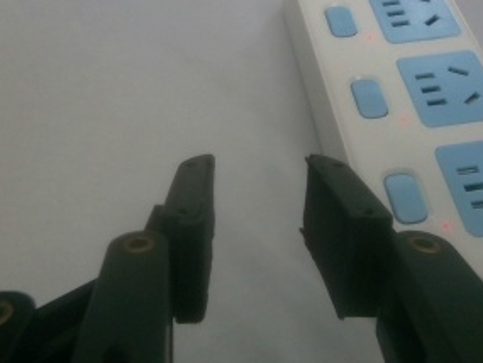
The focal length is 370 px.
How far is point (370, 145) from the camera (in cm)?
13.7
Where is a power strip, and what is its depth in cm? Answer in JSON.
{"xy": [417, 121], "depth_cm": 14.0}
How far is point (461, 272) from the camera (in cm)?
6.3
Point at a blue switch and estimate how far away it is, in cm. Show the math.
Location: (407, 201)
Edges: (397, 173), (414, 223)
Span in pixels = √((414 − 397)² + (223 − 173)²) = 53 px
True span ≈ 1.8 cm
Distance = focal length × true span ÷ span in pixels = 370 × 1.8 ÷ 53 = 12.6 cm
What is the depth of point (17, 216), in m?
0.16
